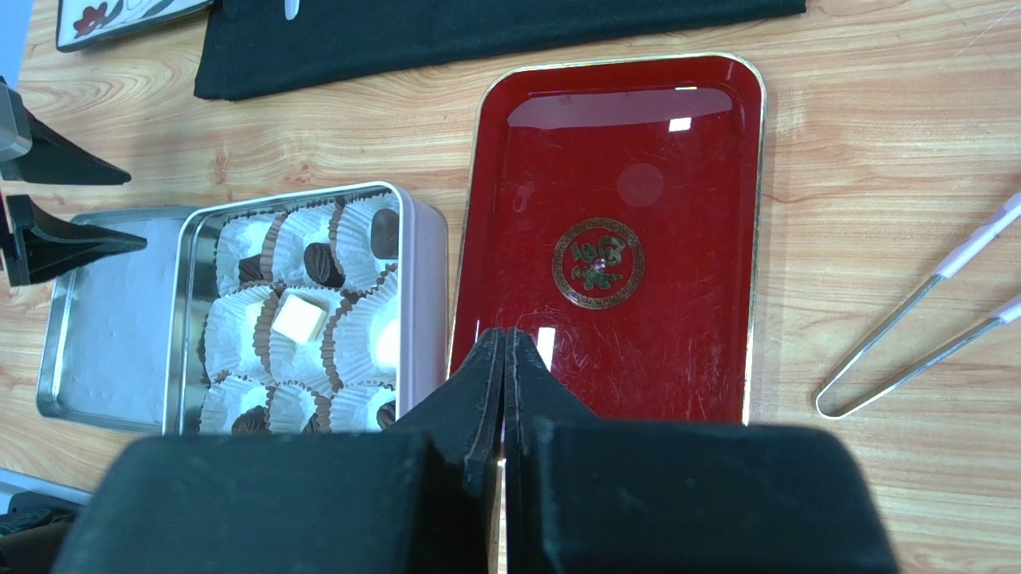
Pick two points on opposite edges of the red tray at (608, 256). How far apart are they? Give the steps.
Actual size ~ 16.8 cm
Opposite edges: (465, 224), (755, 240)
Size in the image = sqrt((755 - 465)**2 + (240 - 224)**2) = 290 px
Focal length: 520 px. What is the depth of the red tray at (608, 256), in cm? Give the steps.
Depth = focal length * actual size / size in the image = 520 * 16.8 / 290 = 30.1 cm
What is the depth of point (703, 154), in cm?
29.6
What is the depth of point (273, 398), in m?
0.343
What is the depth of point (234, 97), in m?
0.431
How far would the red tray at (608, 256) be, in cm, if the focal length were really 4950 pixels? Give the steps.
Depth = focal length * actual size / size in the image = 4950 * 16.8 / 290 = 286.8 cm
